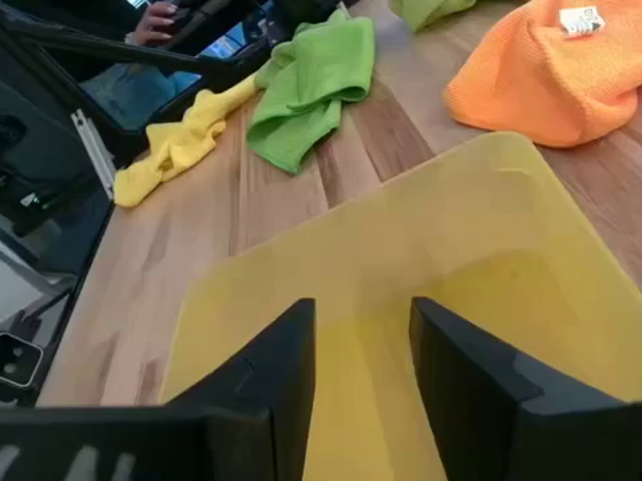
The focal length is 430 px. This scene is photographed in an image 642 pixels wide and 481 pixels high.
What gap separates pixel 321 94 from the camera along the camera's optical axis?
418mm

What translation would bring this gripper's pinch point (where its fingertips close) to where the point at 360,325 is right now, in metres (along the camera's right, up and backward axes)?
(0.010, -0.029, -0.134)

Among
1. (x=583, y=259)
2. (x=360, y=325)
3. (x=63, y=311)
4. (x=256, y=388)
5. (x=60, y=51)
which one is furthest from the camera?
(x=60, y=51)

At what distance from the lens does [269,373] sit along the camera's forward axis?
67mm

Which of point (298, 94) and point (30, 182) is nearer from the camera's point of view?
point (298, 94)

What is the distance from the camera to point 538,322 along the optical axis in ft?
0.624

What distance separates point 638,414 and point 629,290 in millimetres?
170

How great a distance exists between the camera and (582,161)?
9.15 inches

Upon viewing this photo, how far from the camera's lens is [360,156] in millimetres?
354

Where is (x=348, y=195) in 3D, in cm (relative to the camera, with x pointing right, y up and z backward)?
(2.1, 3.4, -32.8)

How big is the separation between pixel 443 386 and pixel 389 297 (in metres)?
0.163

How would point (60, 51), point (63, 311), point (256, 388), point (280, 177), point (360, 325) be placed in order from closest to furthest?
point (256, 388), point (360, 325), point (280, 177), point (63, 311), point (60, 51)

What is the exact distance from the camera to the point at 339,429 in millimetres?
210

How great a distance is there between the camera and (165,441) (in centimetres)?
3.5

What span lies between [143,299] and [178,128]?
27.6cm

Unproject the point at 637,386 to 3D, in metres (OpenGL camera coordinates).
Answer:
(0.116, -0.054, -0.155)

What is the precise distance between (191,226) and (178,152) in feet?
0.515

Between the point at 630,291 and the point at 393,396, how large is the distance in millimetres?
111

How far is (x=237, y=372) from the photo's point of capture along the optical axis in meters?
0.067

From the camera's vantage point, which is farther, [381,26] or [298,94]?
[381,26]

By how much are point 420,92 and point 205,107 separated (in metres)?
0.316

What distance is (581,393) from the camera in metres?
0.061

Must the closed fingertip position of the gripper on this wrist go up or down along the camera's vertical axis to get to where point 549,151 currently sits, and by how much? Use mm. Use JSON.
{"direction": "up", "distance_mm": 71}

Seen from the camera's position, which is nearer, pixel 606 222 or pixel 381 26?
pixel 606 222

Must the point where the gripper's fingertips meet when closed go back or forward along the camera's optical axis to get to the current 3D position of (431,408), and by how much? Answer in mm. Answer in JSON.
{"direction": "back", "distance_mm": 19}

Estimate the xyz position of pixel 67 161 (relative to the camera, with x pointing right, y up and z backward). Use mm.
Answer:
(-445, 140, -761)

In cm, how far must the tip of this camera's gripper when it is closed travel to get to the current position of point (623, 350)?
12.1
